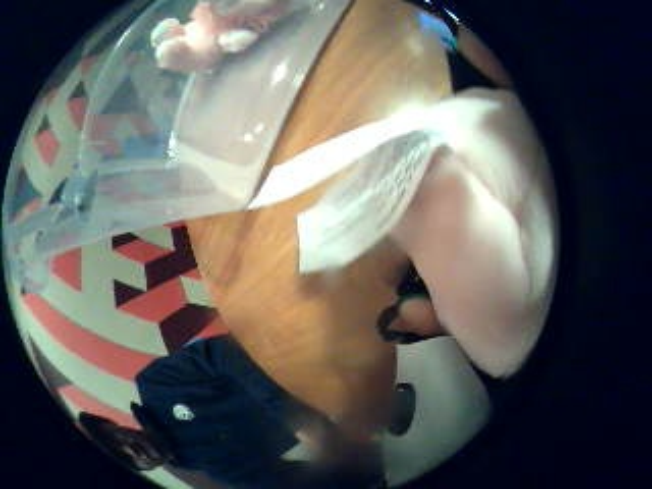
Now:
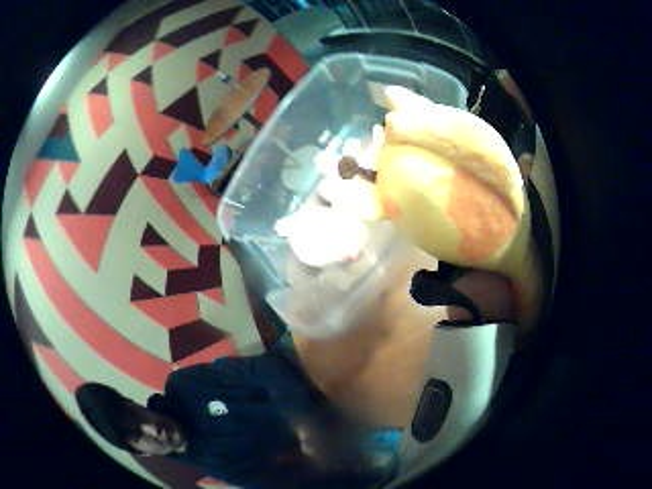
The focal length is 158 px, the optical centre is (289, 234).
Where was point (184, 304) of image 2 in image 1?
[169, 293]
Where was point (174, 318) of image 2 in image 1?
[162, 311]
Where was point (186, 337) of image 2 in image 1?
[177, 326]
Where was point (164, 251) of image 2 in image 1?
[136, 247]
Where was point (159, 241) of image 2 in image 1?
[130, 238]
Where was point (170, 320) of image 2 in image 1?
[158, 314]
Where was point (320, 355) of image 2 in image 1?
[255, 336]
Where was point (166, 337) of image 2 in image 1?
[158, 332]
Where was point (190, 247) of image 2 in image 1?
[161, 234]
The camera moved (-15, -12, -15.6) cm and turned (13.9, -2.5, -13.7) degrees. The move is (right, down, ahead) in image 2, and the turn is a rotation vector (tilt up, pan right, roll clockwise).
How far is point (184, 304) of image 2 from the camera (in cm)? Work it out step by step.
Same point in image 1: (169, 293)
Lens distortion: too large to triangulate
Depth by eye ≈ 109.8 cm
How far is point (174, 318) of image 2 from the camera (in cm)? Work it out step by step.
Same point in image 1: (162, 311)
Lens distortion: too large to triangulate
Depth by eye ≈ 95.6 cm
